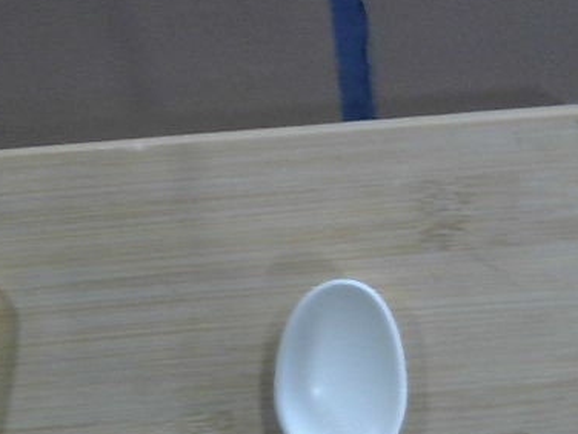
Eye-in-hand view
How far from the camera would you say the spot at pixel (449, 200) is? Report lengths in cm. 18.6 centimeters
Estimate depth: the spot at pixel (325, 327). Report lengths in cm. 18.0 centimeters
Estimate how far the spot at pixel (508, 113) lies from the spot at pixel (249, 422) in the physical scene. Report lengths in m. 0.105 meters
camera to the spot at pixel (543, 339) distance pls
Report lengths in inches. 7.6 inches
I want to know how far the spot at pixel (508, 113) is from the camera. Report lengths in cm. 18.6 centimeters
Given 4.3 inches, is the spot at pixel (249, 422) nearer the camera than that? no
